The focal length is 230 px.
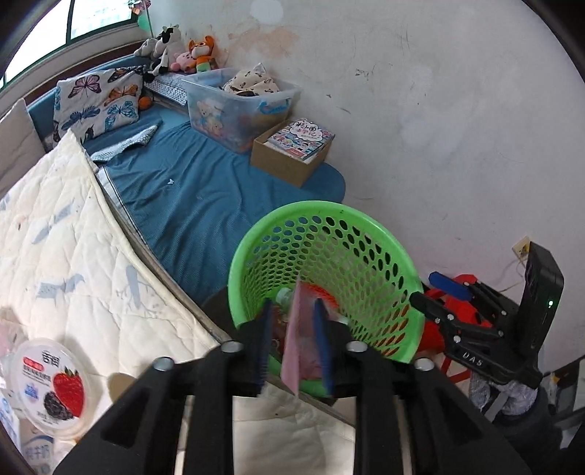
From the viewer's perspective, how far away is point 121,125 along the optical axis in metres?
0.786

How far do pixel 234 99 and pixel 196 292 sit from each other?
60.5 cm

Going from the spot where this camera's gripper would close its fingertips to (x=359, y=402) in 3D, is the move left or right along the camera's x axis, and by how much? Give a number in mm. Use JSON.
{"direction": "right", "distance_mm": 21}

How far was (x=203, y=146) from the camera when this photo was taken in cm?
77.3

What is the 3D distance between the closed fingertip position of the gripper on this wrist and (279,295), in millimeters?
339

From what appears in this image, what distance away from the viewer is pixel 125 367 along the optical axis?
0.435ft

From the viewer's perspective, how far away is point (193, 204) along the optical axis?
2.041 feet

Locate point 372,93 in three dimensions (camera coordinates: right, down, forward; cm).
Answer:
(27.9, -53.3, 60.1)

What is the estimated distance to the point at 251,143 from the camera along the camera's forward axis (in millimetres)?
762

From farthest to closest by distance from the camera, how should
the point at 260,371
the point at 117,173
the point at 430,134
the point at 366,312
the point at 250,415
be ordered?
the point at 117,173, the point at 430,134, the point at 366,312, the point at 250,415, the point at 260,371

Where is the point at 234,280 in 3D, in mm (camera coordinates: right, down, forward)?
(-62, 34, 239)

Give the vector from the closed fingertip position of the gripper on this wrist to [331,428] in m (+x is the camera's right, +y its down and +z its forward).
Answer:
(0.034, 0.121, 0.015)

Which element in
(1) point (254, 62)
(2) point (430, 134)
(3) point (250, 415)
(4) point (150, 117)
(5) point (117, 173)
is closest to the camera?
(3) point (250, 415)

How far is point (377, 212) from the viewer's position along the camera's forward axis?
893 millimetres

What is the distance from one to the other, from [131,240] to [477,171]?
35.36 inches

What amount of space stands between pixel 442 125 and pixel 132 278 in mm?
842

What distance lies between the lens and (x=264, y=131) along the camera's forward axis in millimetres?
752

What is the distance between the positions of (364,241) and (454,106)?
586 millimetres

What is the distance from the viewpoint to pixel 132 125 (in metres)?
0.803

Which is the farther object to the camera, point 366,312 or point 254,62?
point 254,62

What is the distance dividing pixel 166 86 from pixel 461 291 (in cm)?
143.2

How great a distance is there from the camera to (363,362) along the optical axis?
2.68 inches

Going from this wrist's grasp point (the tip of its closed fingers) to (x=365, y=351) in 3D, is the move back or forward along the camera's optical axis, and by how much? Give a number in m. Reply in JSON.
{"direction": "back", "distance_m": 0.056}

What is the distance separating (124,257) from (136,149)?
2.664 feet

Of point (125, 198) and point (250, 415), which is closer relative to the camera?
point (250, 415)

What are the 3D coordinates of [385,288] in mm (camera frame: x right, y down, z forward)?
(157, 67, 352)

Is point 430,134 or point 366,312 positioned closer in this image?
point 366,312
